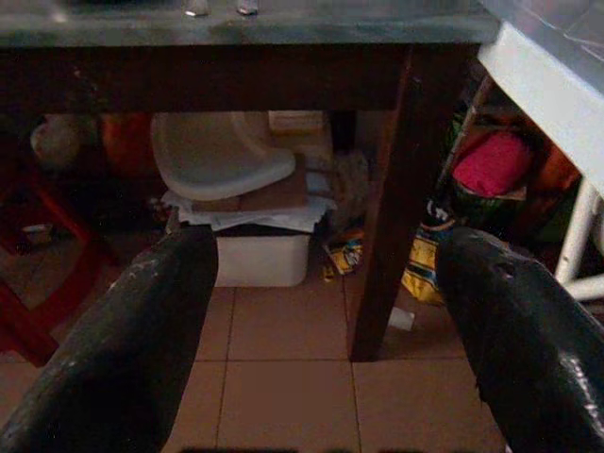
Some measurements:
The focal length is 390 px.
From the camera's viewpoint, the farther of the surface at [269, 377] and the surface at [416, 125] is the surface at [269, 377].
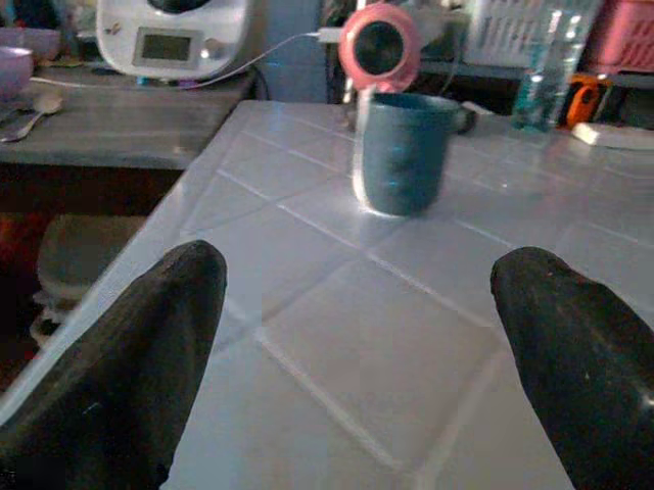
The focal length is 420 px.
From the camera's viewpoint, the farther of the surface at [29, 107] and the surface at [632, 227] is the surface at [29, 107].
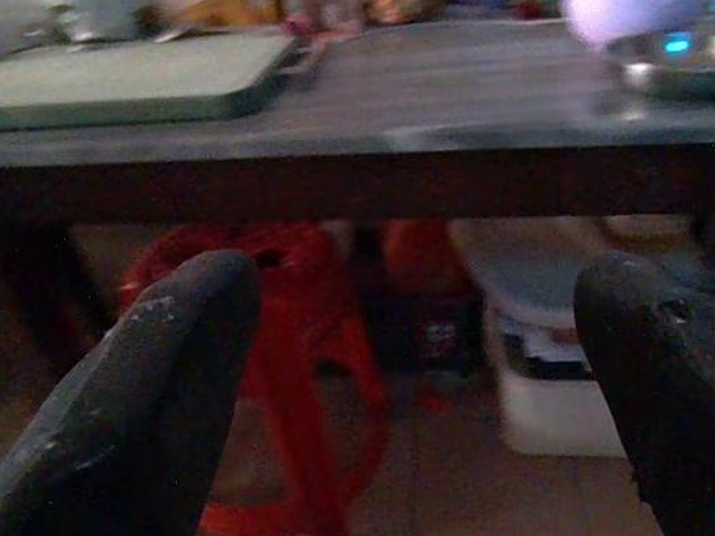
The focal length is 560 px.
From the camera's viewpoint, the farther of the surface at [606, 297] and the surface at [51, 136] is the surface at [51, 136].
